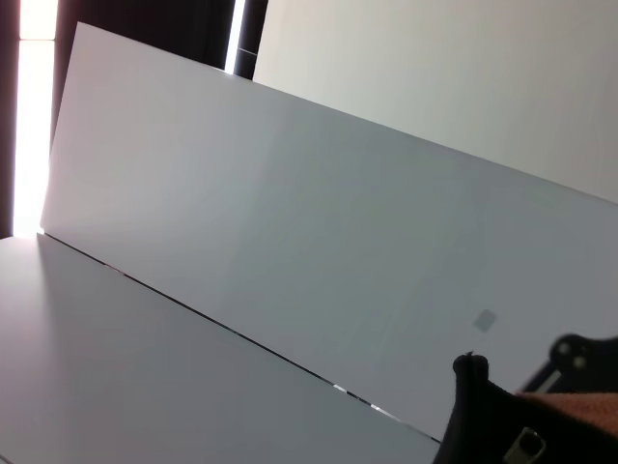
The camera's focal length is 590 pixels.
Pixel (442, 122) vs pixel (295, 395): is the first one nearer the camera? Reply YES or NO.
NO
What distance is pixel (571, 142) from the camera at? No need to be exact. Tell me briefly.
Its depth is about 6 feet.
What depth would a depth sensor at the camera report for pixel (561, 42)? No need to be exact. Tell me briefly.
About 6 feet from the camera.
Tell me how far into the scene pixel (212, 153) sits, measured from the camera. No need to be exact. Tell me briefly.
That's 3 feet.
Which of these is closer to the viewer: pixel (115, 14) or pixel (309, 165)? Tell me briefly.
Going with pixel (309, 165).
